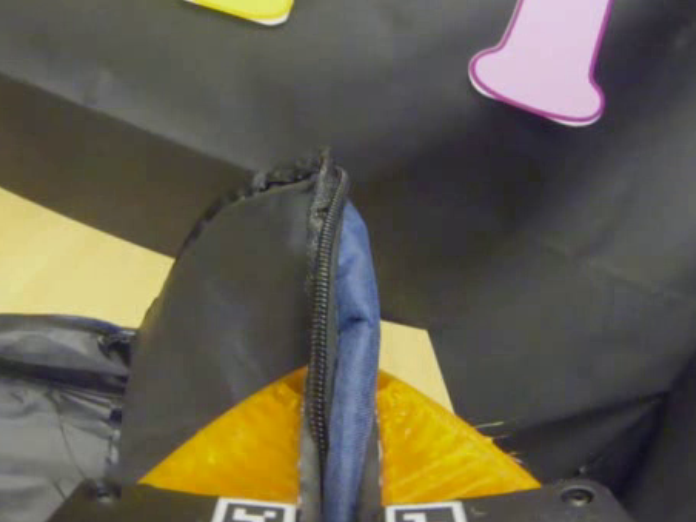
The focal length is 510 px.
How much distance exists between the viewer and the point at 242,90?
20.94 inches

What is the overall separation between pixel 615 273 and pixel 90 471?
0.625m

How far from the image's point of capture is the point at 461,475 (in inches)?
3.71

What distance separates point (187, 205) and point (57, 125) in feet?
0.707

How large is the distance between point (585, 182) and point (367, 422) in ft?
1.762

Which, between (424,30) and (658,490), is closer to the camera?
(424,30)

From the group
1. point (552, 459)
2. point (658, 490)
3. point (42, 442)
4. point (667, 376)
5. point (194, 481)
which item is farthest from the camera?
point (552, 459)

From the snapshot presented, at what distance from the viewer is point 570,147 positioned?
20.96 inches

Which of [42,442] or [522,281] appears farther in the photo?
[522,281]

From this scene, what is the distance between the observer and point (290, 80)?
525 millimetres

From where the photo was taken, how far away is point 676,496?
0.502 meters

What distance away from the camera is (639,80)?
0.485 m

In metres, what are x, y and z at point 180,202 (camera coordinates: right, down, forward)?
(-0.207, -0.080, 0.602)

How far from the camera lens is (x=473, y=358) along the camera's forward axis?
26.97 inches

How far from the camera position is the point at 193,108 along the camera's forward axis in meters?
0.542

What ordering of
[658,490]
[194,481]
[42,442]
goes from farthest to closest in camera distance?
[658,490]
[42,442]
[194,481]

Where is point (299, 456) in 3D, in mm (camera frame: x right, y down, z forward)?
(-10, 49, 102)

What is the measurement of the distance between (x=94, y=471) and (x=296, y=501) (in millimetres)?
317

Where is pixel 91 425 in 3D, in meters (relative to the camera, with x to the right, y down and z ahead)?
(-0.201, 0.158, 0.350)

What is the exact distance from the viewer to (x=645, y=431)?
0.648 metres

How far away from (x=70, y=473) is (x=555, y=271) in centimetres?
58.1

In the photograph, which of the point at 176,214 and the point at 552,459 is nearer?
the point at 176,214

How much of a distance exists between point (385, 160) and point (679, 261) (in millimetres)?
424
